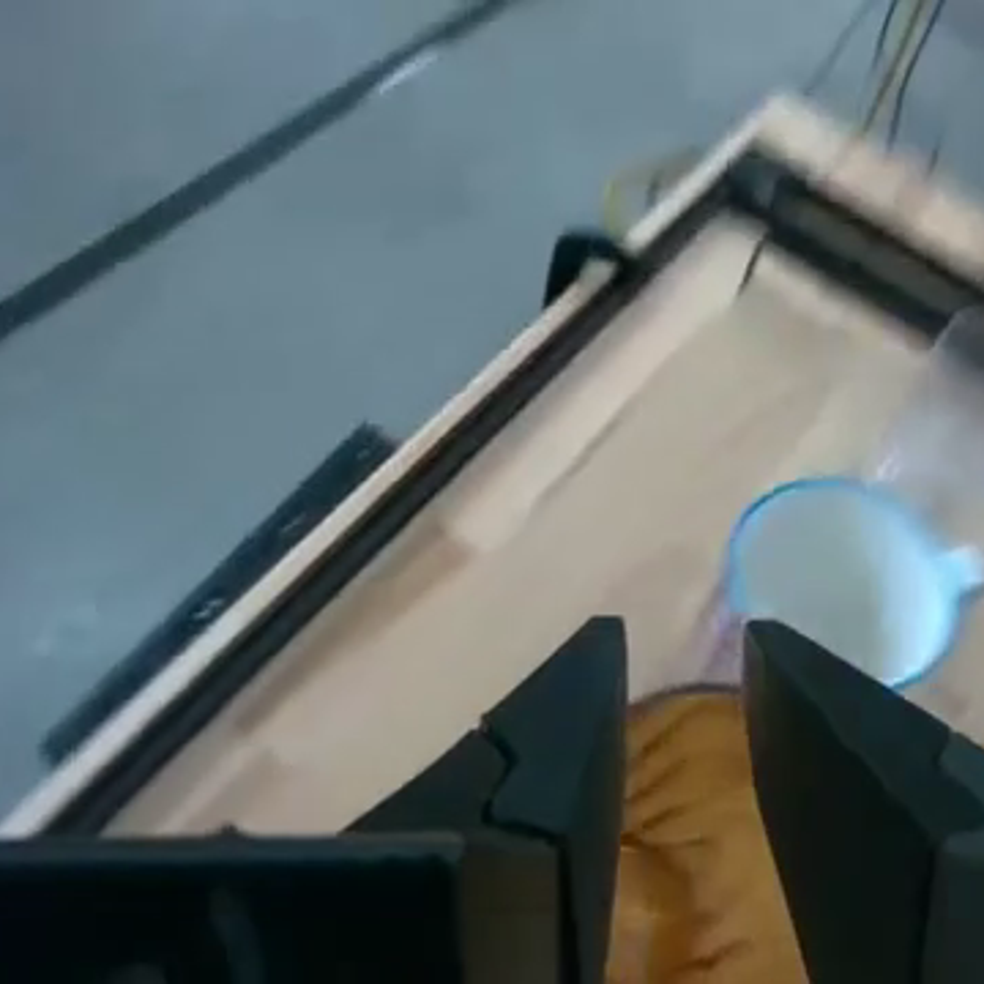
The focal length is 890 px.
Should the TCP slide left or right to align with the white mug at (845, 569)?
Right.
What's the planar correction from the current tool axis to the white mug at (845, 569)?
It's 8 cm to the right and 8 cm down.
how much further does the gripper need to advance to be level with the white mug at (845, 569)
20 cm ahead.
